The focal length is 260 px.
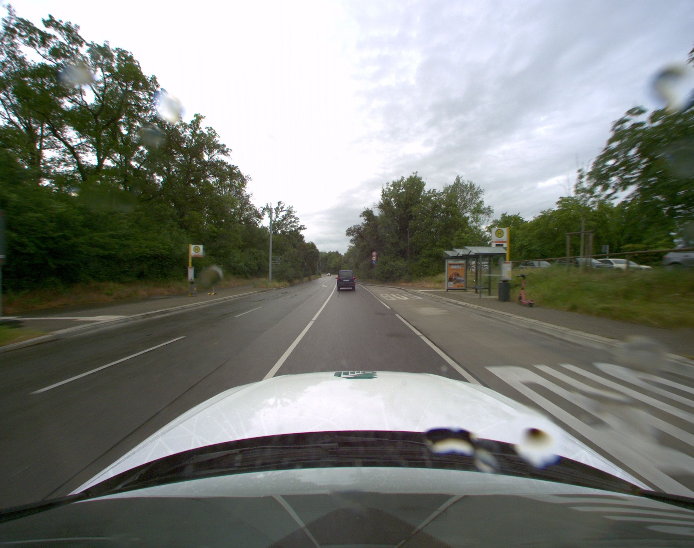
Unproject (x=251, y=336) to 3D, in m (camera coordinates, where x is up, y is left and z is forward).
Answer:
(-1.53, 2.44, 6.29)

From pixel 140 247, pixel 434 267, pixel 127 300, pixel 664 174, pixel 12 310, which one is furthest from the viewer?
pixel 434 267

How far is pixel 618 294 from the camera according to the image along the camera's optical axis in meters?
8.06

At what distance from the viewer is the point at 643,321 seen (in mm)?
6540

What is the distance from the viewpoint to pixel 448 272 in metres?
17.9

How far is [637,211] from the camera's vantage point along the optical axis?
722cm

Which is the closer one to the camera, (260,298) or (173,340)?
(173,340)

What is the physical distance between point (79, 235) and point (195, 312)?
815 cm

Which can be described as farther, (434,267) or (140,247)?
(434,267)

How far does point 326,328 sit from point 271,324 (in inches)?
71.1

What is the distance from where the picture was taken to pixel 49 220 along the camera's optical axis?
11.0 metres

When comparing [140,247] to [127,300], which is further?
[140,247]

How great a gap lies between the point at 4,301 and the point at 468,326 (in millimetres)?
16726

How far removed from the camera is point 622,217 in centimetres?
808

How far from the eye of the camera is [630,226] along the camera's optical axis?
8.29 m

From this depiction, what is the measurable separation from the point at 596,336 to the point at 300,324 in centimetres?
697

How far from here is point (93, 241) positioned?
13.2 m

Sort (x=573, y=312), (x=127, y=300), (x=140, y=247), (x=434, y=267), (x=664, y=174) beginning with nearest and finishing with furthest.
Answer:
(x=664, y=174), (x=573, y=312), (x=127, y=300), (x=140, y=247), (x=434, y=267)

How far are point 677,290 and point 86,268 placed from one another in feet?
79.6

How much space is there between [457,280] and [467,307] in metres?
7.86

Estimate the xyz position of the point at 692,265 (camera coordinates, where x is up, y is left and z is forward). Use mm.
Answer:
(211, -9699, 7400)

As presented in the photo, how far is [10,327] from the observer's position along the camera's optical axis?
20.0ft

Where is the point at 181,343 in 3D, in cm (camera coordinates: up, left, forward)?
(-156, 379, 577)
